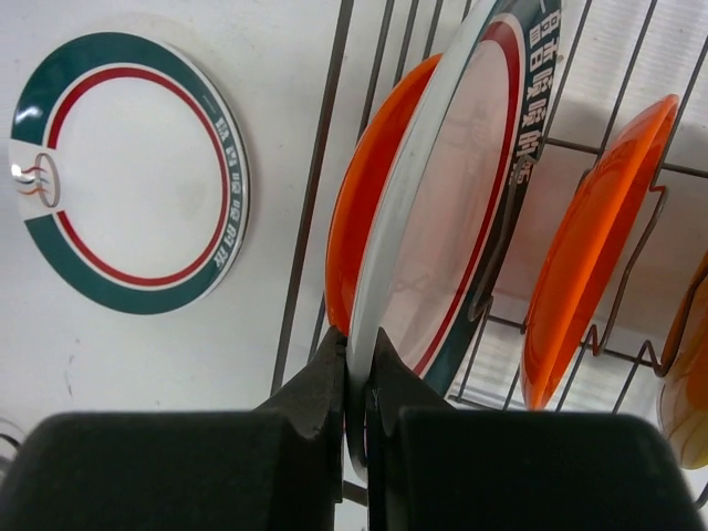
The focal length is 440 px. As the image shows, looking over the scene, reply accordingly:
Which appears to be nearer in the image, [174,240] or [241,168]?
[241,168]

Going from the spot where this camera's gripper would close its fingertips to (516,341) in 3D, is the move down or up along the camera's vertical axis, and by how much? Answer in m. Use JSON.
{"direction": "down", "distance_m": 0.025}

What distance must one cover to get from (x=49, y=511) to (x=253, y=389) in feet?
1.122

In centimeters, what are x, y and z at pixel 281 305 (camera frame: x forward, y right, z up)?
(33.1, -5.9, -2.8)

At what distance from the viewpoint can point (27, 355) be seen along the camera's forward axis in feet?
1.350

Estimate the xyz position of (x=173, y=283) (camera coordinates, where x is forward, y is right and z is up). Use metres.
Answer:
(0.325, -0.140, -0.011)

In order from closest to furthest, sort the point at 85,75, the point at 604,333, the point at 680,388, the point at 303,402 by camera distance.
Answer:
the point at 303,402 → the point at 680,388 → the point at 604,333 → the point at 85,75

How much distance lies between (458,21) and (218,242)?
0.212m

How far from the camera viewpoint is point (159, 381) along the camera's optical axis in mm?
378

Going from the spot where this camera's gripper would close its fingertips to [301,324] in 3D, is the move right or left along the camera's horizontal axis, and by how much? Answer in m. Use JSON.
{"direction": "left", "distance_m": 0.042}

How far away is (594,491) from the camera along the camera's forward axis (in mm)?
30

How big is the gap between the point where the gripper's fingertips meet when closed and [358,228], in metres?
0.040

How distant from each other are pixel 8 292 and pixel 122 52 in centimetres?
26.0

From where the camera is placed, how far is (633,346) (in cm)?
27.3

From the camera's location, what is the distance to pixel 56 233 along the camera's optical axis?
0.338m

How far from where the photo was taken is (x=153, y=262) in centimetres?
33.2

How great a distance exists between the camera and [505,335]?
0.291 metres

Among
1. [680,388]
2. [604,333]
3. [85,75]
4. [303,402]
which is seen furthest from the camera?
[85,75]

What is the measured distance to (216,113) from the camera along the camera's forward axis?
0.283m

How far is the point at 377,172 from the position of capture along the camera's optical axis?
0.511ft

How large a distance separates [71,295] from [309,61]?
0.290m

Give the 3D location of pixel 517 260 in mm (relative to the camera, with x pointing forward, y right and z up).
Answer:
(276, 100, 5)

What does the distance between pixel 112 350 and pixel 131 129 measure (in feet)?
0.637

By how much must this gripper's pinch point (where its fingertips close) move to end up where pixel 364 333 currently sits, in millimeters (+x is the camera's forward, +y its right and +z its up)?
(-44, 3, 8)

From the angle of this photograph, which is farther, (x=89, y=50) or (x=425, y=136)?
(x=89, y=50)

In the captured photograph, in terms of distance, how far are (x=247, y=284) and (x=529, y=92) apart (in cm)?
23.4

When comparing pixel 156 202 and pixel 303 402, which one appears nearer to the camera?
pixel 303 402
